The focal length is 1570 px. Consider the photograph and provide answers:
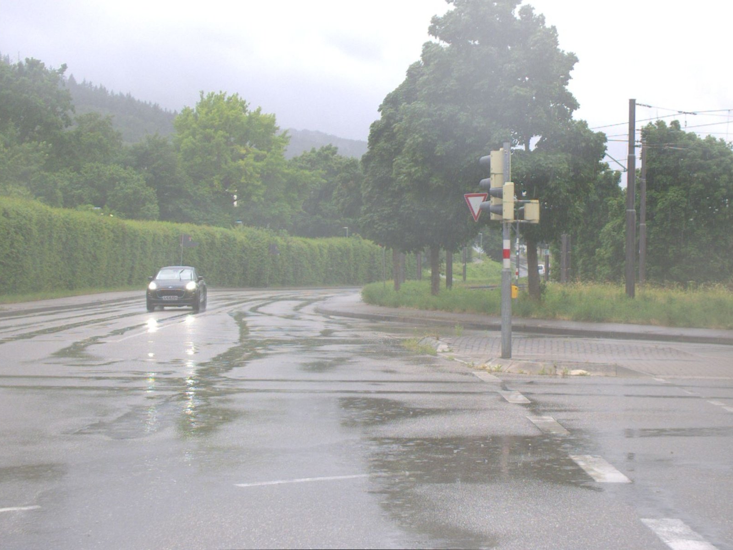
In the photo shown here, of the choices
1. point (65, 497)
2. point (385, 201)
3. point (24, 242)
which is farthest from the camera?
point (24, 242)

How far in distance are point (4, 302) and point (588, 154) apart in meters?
21.6

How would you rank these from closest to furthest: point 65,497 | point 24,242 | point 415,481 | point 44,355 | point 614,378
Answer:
point 65,497 < point 415,481 < point 614,378 < point 44,355 < point 24,242

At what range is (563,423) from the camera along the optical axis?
14820 mm

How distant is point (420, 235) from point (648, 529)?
4454cm

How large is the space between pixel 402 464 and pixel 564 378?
9.56m

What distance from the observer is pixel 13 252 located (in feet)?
199

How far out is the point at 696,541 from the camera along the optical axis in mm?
8651

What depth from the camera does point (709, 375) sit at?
21665mm

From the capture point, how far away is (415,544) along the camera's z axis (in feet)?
28.0

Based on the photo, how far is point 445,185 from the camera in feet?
140

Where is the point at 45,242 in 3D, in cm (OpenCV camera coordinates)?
(-1348, -135, 6575)

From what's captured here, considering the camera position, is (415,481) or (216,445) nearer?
(415,481)

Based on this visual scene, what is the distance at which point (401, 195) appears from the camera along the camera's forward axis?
53.5 metres

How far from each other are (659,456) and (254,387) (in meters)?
7.31

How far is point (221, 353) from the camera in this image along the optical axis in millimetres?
25793

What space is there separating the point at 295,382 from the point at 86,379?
2632 mm

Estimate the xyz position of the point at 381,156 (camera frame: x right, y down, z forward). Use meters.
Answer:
(0.55, -4.17, 55.35)

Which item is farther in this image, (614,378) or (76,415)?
(614,378)

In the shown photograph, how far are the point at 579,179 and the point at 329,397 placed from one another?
2597 centimetres

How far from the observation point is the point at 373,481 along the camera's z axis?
428 inches

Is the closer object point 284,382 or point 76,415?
point 76,415

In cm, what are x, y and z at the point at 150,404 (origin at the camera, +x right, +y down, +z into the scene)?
(-228, 135, 1655)
